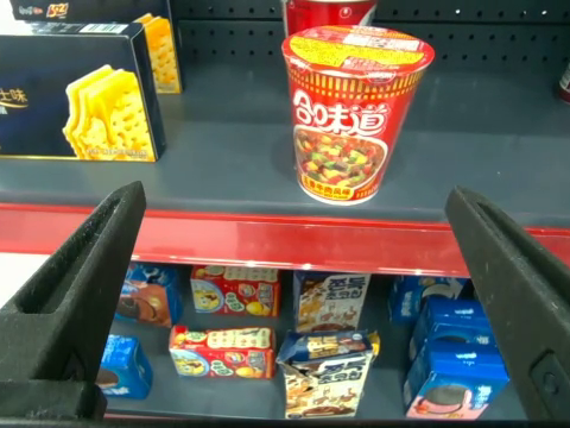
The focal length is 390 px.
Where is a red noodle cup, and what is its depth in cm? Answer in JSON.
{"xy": [358, 113], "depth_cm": 23.5}
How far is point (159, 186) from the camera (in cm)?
30.2
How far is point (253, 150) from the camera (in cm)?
34.2
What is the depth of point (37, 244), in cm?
30.3
